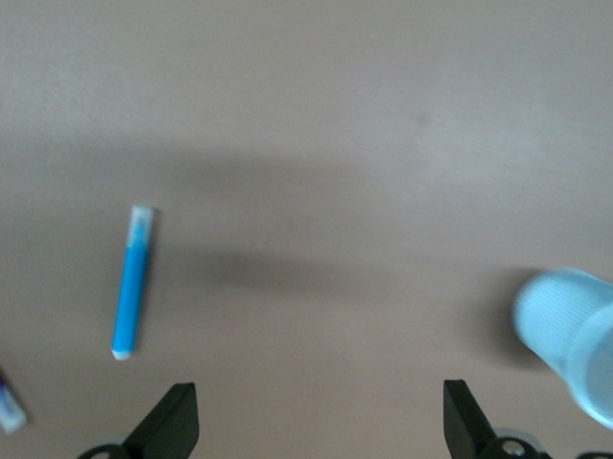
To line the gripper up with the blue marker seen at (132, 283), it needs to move 164mm left.
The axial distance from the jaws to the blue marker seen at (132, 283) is 179mm.
